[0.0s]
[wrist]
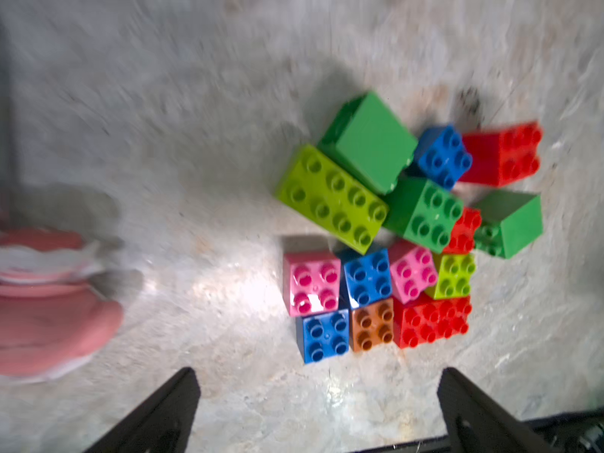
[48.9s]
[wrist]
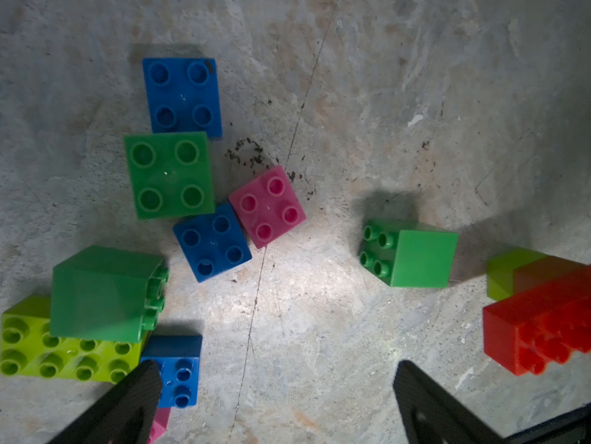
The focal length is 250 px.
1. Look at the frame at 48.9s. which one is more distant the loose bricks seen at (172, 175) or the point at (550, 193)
the point at (550, 193)
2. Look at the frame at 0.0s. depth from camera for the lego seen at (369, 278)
about 16.3 cm
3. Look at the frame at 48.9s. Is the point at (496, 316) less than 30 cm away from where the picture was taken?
yes
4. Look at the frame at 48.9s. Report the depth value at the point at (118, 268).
about 11.4 cm
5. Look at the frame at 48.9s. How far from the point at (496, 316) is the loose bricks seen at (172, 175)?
about 19.0 cm
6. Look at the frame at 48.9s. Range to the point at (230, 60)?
about 13.4 cm
